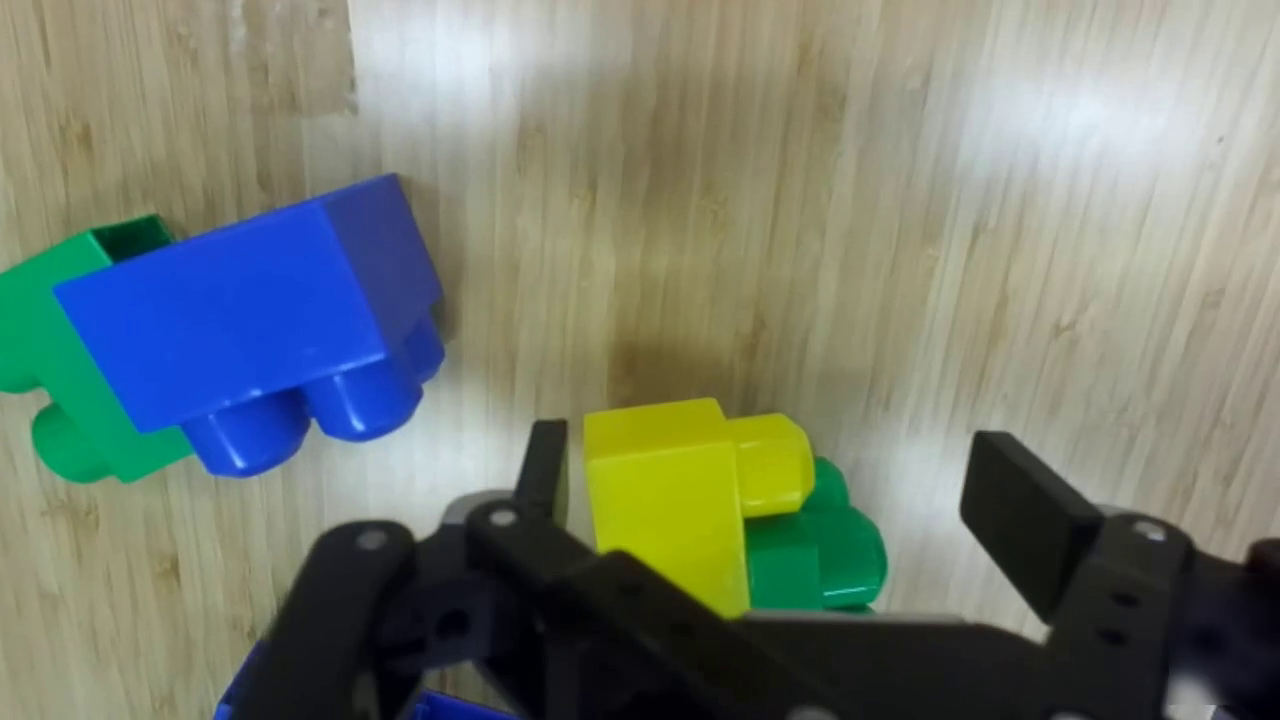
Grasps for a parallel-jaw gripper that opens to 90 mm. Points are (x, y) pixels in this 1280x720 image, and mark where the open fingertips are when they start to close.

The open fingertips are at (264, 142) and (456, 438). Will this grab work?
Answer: Yes

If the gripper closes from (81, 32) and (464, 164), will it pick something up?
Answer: No

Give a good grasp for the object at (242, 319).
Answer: [[116, 238], [461, 368]]

